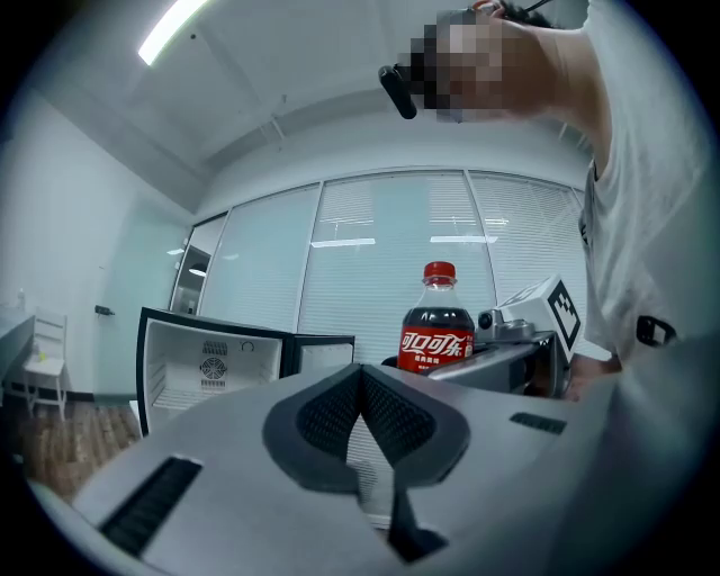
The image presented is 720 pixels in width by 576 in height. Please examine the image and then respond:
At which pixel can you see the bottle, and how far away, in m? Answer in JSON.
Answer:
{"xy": [437, 325], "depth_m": 0.107}

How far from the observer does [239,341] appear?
551mm

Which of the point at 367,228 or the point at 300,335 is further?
the point at 367,228

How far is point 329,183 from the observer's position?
47.91 inches

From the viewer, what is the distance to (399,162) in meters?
1.107

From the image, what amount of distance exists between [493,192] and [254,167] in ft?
7.788

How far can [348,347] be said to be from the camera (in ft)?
2.483

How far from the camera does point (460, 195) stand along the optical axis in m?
0.943

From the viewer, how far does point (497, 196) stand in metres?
0.881

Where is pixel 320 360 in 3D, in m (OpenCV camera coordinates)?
(-0.143, 0.263, 0.559)

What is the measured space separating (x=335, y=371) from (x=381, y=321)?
2.509ft

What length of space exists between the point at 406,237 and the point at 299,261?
67.8cm

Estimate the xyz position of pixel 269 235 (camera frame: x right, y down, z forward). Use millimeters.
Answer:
(-704, -388, 1192)

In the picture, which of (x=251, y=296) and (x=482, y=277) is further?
(x=251, y=296)

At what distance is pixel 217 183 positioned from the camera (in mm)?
1724

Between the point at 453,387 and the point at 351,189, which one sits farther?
the point at 351,189

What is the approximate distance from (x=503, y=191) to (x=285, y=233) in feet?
5.218

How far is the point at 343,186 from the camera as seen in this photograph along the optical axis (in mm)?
1174
